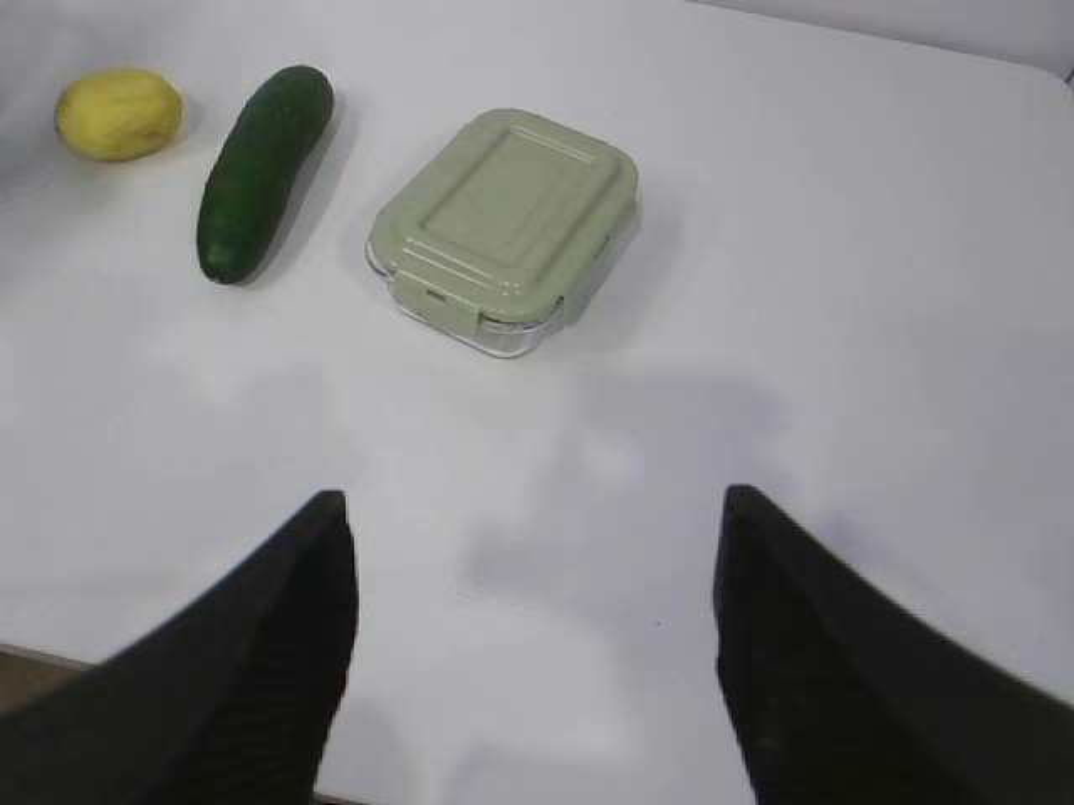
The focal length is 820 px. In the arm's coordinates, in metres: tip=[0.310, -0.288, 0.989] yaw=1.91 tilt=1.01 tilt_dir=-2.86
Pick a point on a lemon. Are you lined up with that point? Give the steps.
Lemon: at (118, 114)
Spot straight below the gripper: (476, 773)
Offset right in the picture ≈ -0.200 m
Offset up in the picture ≈ 0.322 m
Picture right, in the arm's axes = (cos(yaw), sin(yaw)) = (cos(1.91), sin(1.91)) = (-0.333, 0.943)
Picture up, in the arm's axes = (-sin(yaw), cos(yaw)) = (-0.943, -0.333)
Move = offset right × picture right + offset up × picture up = -0.200 × (-0.333, 0.943) + 0.322 × (-0.943, -0.333) = (-0.237, -0.296) m
Goal = tip + move = (0.310, -0.288) + (-0.237, -0.296) = (0.073, -0.584) m
Length of the move = √((-0.237)² + (-0.296)²) = 0.379 m
Lined up (within 0.02 m)? 0.379 ≥ 0.02, so no
